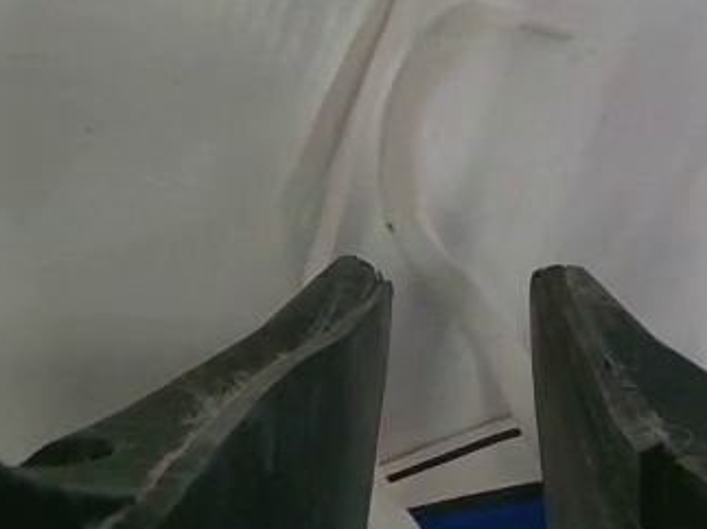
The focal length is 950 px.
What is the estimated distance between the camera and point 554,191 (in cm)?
20.4

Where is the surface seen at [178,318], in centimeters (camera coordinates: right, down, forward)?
(-3.1, 0.9, 17.8)

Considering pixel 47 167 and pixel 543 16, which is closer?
pixel 47 167

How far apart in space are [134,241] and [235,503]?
0.099m

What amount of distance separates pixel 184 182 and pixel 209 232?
11mm

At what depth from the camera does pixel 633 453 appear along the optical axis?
79 mm

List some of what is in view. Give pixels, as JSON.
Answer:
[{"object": "lace strand", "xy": [395, 140]}]

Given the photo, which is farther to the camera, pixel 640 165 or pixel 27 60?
pixel 640 165

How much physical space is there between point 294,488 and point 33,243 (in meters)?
0.081

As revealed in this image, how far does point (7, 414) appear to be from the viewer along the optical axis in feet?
0.564

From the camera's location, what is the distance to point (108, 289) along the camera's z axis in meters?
0.170

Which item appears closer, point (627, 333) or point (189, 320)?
point (627, 333)

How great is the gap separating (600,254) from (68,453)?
16.0 cm

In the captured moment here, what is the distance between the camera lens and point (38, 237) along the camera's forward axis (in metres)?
0.161

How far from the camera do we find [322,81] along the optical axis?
0.170m

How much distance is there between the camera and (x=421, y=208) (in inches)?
7.51

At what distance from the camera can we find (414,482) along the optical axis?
0.677 ft

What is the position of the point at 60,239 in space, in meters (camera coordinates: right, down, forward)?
(-0.047, -0.005, 0.163)
